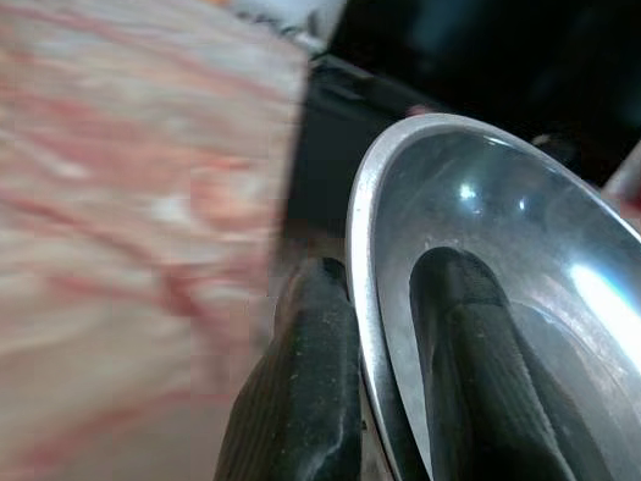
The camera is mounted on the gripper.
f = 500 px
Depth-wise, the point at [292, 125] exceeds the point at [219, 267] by 0.236 m.
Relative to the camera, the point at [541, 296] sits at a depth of 0.187 m.
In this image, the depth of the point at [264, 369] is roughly 0.066 m.
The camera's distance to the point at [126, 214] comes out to 0.285 m.
